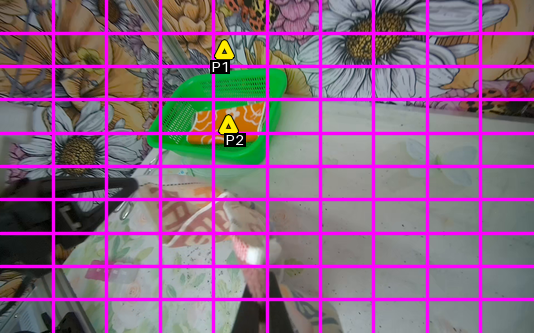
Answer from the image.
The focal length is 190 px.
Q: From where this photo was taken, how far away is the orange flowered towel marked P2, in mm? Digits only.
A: 552
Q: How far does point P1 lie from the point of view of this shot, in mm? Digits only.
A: 588
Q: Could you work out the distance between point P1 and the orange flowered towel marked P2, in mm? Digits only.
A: 234
